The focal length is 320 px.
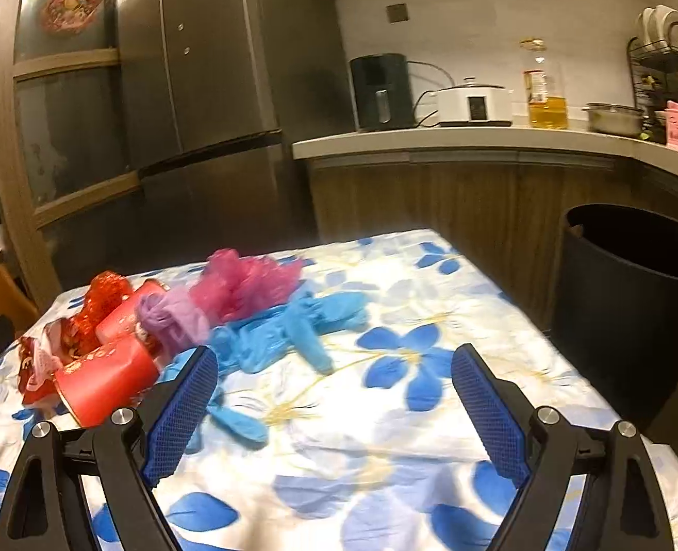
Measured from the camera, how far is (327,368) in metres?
0.233

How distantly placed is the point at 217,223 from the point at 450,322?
902 mm

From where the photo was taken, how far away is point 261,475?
6.31 inches

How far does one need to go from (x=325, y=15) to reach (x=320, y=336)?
1.326m

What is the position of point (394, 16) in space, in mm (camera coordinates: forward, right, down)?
(1023, 248, -1115)

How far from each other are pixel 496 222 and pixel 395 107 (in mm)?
556

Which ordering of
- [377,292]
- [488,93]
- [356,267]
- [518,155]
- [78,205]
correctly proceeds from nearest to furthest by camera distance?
[377,292], [356,267], [518,155], [488,93], [78,205]

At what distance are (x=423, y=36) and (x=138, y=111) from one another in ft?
3.916

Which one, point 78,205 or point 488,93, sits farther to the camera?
point 78,205

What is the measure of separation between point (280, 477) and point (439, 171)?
798 mm

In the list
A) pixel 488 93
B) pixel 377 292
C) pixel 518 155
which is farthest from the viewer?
pixel 488 93

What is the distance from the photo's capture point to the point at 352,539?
0.122m

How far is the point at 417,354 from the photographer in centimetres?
24.8

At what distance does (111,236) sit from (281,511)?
1.338 meters

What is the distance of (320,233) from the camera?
1.024 metres

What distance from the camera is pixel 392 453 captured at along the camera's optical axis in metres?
0.167

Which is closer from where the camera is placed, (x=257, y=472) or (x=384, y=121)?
(x=257, y=472)

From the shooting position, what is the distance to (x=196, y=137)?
0.870 m

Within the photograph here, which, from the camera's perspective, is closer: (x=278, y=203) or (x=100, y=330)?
(x=100, y=330)

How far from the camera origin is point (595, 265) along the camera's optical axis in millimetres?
210

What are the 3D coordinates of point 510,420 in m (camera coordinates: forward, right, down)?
(0.069, 0.045, 0.038)

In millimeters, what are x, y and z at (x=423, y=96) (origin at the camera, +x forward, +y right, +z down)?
(1064, 331, -691)

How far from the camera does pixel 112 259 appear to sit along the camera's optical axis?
1088mm
